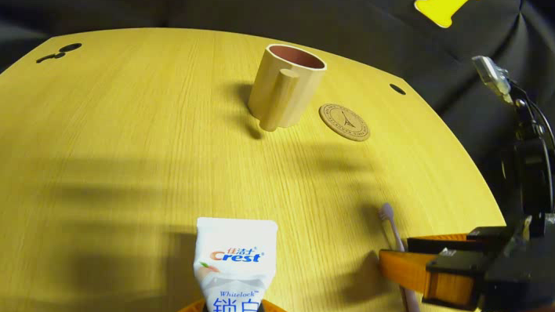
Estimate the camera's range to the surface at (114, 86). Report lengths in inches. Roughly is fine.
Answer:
about 12 in
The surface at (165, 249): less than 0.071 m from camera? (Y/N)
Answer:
N
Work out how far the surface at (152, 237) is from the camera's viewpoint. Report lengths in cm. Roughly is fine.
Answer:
about 17 cm
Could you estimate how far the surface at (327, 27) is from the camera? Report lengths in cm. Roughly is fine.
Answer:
about 58 cm
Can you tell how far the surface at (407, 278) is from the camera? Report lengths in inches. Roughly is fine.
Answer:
about 7 in
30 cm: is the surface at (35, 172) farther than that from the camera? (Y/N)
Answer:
N
